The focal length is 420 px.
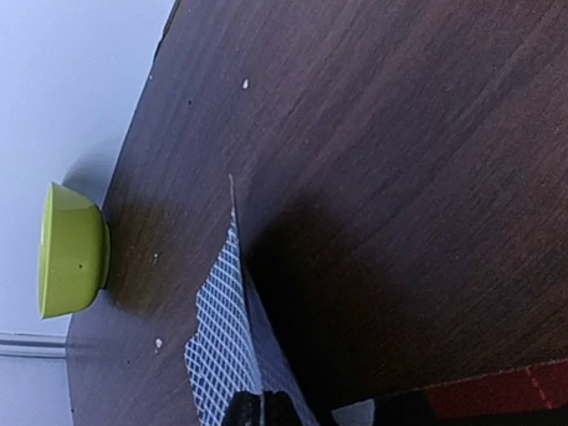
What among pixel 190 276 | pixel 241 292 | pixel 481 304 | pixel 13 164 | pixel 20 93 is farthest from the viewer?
pixel 13 164

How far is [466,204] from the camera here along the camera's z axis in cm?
8.0

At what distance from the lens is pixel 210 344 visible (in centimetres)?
14.7

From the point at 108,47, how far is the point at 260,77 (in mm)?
171

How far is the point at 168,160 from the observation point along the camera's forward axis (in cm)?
22.2

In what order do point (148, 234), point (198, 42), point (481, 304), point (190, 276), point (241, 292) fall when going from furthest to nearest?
point (148, 234), point (198, 42), point (190, 276), point (241, 292), point (481, 304)

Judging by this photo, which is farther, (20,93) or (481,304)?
(20,93)

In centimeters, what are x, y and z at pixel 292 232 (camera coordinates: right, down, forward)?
(0.3, 0.6, 12.6)

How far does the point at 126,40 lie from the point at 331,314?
0.24 m

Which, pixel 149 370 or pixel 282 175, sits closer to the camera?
pixel 282 175

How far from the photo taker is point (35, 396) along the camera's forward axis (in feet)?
1.60

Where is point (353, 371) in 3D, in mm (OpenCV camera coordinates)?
(18, 40, 100)

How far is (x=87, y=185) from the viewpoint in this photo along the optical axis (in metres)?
0.35

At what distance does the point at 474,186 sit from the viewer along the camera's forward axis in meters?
0.08

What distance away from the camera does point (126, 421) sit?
0.827 ft

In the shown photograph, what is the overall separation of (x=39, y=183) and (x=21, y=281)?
165 millimetres

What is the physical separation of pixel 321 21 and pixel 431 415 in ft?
0.37

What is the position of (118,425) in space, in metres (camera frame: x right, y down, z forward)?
(-0.117, 0.157, 0.265)

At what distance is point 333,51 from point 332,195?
0.04 m

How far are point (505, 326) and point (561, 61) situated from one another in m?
0.05

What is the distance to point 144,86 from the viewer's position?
0.29 meters

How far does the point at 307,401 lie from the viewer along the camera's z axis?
11.2 centimetres

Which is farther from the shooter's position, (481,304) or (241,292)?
(241,292)
